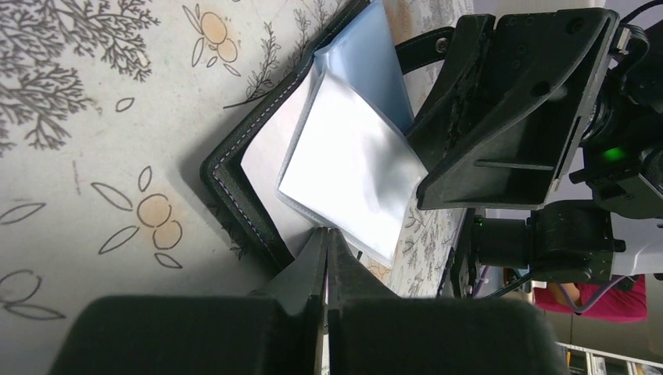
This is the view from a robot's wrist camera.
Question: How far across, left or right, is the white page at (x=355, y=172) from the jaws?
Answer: Right by 0.012 m

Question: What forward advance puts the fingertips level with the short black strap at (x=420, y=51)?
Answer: 0.128 m

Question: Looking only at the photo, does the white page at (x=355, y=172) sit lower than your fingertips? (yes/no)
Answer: No

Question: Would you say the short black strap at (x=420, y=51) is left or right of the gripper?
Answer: Right

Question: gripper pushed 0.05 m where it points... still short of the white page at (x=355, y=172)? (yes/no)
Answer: No

